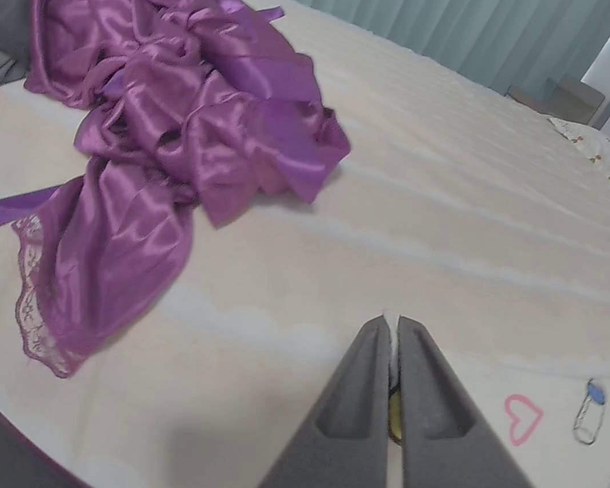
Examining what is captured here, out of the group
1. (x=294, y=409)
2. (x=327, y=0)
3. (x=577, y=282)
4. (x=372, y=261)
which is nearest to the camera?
(x=294, y=409)

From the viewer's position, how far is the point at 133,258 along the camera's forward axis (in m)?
0.13

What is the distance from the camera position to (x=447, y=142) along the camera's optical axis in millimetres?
330

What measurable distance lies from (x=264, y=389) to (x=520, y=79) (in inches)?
64.98

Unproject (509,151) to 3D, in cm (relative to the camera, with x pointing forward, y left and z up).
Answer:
(40.3, -34.0, 14.6)

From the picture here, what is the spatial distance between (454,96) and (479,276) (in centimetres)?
55.8

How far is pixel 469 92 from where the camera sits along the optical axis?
0.65 m

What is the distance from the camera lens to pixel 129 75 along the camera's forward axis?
13.8 centimetres

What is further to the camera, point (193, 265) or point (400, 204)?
point (400, 204)

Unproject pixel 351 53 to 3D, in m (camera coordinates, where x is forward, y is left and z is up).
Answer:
(0.506, -0.076, 0.374)

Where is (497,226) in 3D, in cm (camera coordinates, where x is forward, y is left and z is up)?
(23.4, -17.2, 0.9)

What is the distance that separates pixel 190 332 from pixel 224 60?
0.528 feet

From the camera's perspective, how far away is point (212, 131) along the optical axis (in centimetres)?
14.8

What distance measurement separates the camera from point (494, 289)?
182 millimetres

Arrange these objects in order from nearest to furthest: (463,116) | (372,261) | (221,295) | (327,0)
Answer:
1. (221,295)
2. (372,261)
3. (463,116)
4. (327,0)

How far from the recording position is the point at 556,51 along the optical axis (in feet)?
2.92

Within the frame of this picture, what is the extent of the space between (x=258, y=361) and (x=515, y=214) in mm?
280

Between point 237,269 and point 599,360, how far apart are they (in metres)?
0.26

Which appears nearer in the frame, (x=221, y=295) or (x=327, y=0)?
(x=221, y=295)

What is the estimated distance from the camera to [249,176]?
0.16 m

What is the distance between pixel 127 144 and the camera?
14.2 cm

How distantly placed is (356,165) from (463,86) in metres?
0.71

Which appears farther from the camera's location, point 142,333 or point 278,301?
point 278,301
